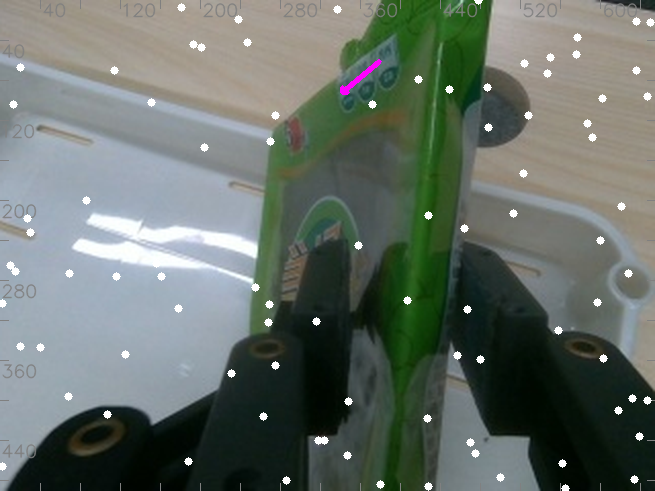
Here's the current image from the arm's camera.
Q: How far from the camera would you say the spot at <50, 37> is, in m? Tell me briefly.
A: 0.273 meters from the camera.
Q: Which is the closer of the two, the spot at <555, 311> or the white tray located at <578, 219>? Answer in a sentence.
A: The white tray located at <578, 219> is nearer.
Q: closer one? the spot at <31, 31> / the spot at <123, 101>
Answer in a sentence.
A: The closer one is the spot at <123, 101>.
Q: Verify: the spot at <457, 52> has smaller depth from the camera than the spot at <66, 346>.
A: yes
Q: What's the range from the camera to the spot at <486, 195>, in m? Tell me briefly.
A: Approximately 0.164 meters.
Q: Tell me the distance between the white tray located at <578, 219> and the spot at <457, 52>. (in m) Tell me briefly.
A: About 0.109 meters apart.
